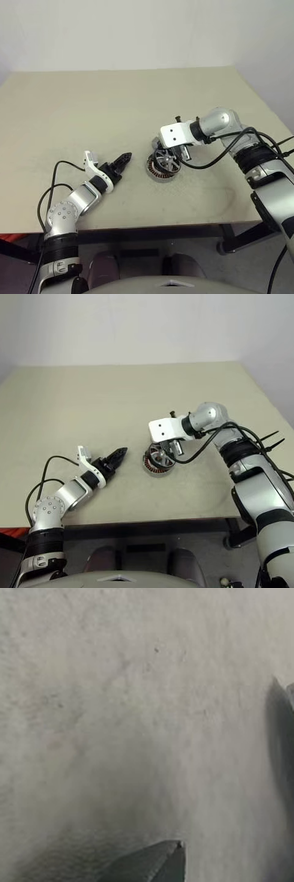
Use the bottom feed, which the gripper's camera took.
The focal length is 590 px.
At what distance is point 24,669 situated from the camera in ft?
0.28

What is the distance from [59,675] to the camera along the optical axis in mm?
92

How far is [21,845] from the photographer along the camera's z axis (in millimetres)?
75

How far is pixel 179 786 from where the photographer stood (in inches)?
4.68

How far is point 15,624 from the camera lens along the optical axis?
0.281 feet

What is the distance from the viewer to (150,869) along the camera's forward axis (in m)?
0.09

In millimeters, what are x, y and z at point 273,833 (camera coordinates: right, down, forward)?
(37, 29, 168)

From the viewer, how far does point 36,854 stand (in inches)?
3.04

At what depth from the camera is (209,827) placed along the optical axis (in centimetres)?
12.8

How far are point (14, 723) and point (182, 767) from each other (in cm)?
4.9

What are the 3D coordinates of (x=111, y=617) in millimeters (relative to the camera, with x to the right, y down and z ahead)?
(-6, -21, 110)

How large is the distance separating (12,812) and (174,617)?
0.244 ft

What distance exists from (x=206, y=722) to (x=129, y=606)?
3.5cm

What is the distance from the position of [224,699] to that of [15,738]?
8.3 cm

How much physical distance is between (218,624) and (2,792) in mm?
102

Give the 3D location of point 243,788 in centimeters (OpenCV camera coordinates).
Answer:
(2.5, 1.4, 15.3)

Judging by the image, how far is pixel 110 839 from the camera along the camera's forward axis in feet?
0.30
